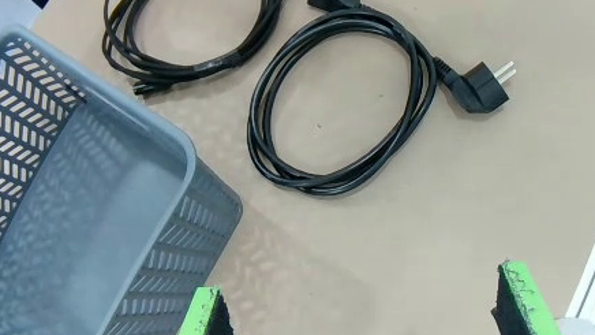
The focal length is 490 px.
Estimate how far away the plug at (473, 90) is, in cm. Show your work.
Actual size ≈ 3.6 cm
Edge pixels: (473, 112), (475, 66)
Size in the image = √((475 - 473)² + (112 - 66)²) = 46 px
Distance = focal length × actual size / size in the image = 490 × 3.6 / 46 = 38.3 cm
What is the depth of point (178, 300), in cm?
32.4
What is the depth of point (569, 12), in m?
0.42
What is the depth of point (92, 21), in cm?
44.7
